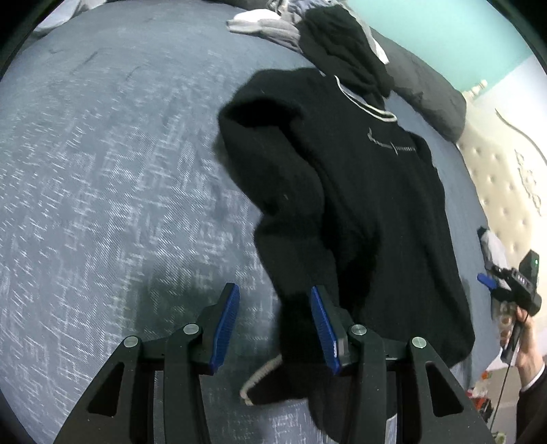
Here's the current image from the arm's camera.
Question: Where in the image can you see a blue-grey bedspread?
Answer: (120, 171)

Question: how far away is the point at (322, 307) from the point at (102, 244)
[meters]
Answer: 0.141

